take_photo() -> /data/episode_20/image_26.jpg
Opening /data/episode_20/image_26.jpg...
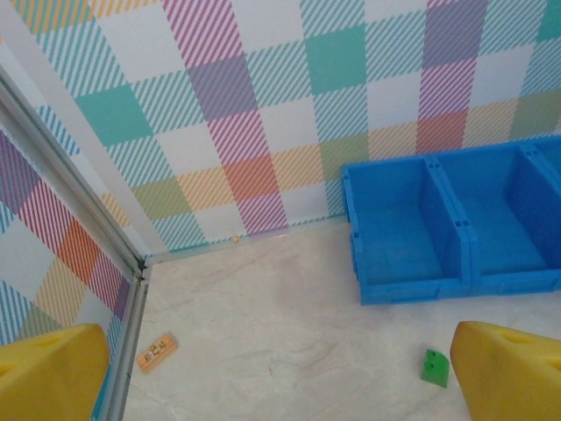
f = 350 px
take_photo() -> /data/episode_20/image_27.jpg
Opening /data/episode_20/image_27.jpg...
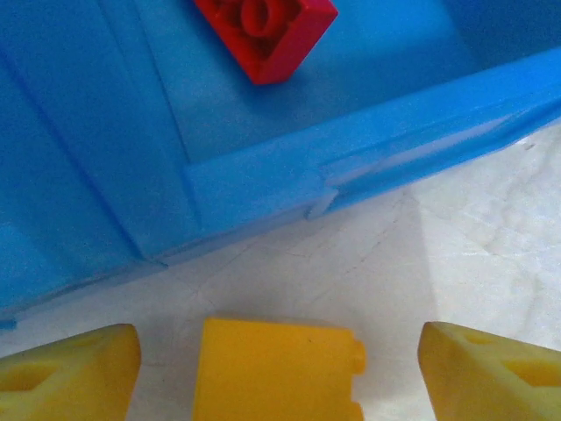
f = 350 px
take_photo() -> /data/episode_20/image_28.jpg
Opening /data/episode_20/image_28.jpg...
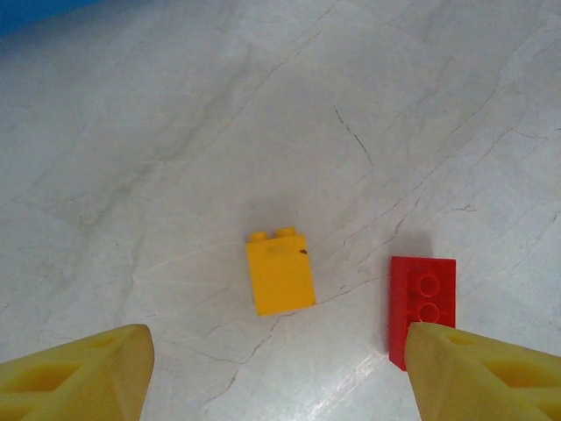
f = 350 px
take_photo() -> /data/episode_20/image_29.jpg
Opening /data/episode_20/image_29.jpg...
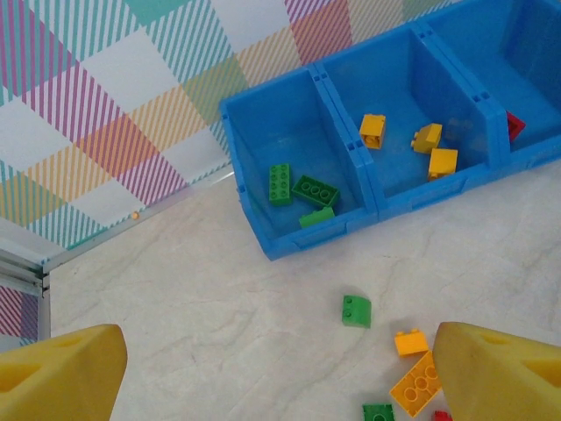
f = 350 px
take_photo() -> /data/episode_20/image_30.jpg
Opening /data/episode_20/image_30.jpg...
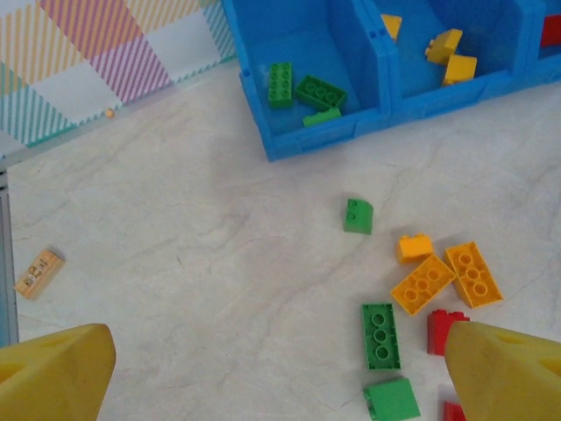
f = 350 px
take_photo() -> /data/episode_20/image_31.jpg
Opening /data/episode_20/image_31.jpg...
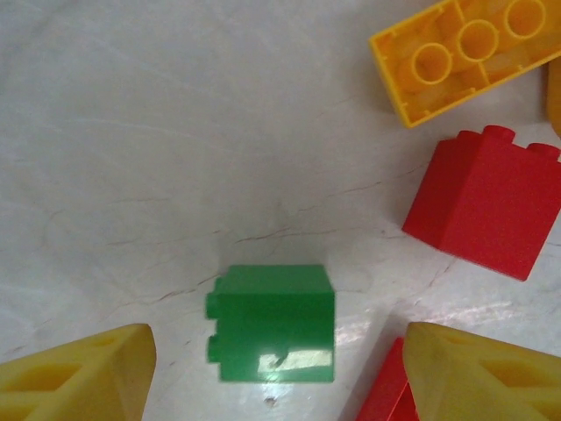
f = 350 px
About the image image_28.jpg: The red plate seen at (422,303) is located 137 millimeters from the end effector's fingertips.
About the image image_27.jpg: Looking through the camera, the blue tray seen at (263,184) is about 68 millimeters away.
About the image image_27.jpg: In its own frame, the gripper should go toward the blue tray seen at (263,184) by 3 millimeters left and 47 millimeters up.
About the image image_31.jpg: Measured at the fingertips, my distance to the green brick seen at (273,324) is 18 millimeters.
